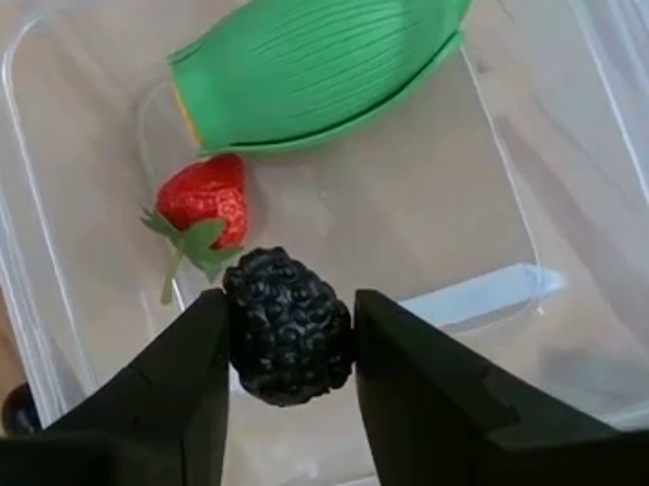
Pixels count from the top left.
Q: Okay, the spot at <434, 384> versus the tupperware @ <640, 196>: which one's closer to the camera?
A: Closer: the spot at <434, 384>
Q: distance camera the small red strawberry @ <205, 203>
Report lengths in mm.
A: 180 millimeters from the camera.
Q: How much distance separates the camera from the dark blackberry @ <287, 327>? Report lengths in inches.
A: 3.9 inches or so.
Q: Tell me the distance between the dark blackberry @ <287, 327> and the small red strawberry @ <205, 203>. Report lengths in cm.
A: Looks like 9.1 centimeters.
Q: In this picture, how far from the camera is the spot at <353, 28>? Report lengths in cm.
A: 16.4 centimeters or so.
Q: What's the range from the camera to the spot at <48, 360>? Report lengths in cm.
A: The camera is 15.2 centimeters from the spot at <48, 360>.
